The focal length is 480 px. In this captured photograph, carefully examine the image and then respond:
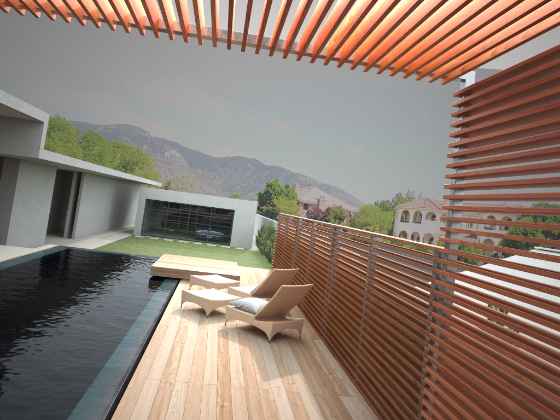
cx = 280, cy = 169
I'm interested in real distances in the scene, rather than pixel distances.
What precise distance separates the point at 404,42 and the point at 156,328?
527 centimetres

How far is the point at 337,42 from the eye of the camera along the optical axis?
3459 millimetres

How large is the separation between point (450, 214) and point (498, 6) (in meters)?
1.77

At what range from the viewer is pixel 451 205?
12.4ft

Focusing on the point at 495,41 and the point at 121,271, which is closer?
the point at 495,41

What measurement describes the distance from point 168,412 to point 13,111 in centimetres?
905

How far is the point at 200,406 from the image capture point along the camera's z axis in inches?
176

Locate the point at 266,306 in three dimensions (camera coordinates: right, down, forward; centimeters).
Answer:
(-20, 196, 692)

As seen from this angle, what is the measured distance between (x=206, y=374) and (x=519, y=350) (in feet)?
11.3

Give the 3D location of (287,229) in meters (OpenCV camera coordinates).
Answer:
(0.19, 1.54, 12.40)

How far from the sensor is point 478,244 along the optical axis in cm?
332

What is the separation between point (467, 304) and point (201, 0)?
109 inches

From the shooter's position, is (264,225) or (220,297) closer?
(220,297)

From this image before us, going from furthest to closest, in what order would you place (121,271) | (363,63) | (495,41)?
1. (121,271)
2. (363,63)
3. (495,41)

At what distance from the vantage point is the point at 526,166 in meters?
2.91

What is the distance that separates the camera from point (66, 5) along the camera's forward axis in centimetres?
332

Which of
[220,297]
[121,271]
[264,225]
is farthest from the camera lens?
[264,225]

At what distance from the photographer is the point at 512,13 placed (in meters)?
2.67

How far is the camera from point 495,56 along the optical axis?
3.22 m

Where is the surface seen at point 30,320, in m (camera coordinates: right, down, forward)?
(-3.31, 2.00, 6.42)

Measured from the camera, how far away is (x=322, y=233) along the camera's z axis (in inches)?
325

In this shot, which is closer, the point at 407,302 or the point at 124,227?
the point at 407,302

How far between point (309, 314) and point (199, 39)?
6.06 m
